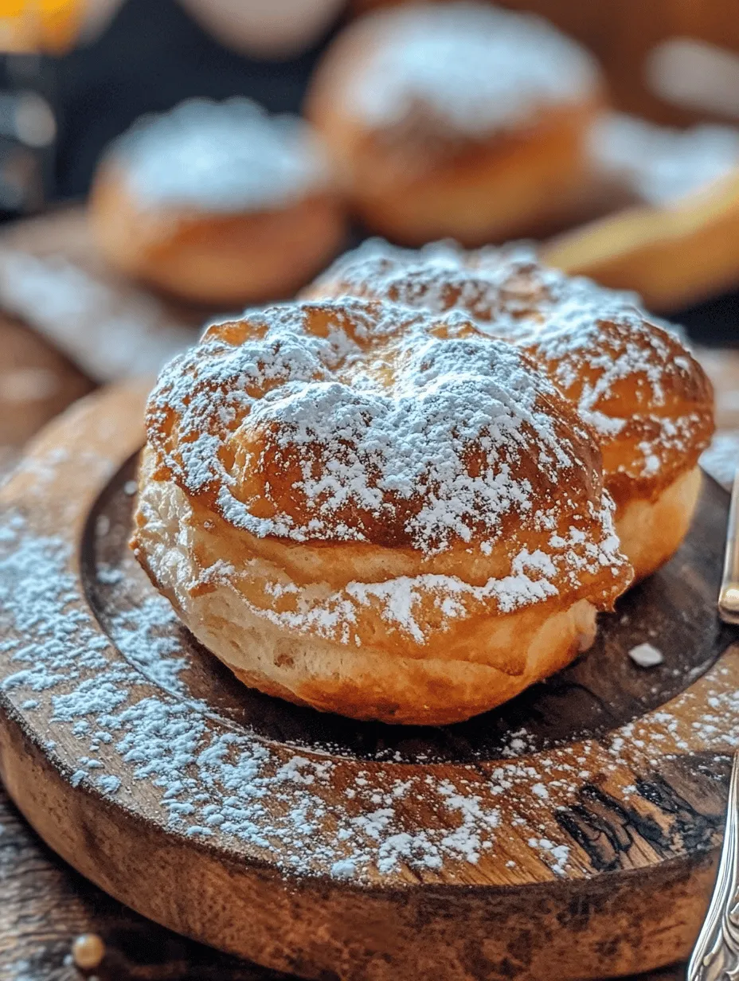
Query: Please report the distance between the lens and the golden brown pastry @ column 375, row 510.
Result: ~31.5 centimeters
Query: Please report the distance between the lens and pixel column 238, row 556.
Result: ~32.4 centimeters
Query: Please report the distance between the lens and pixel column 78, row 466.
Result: ~40.9 centimeters
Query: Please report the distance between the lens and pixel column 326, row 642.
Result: ~32.0 centimeters
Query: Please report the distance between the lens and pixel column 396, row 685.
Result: ~32.3 centimeters
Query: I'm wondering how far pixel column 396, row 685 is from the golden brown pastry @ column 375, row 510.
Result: ~3.3 centimeters
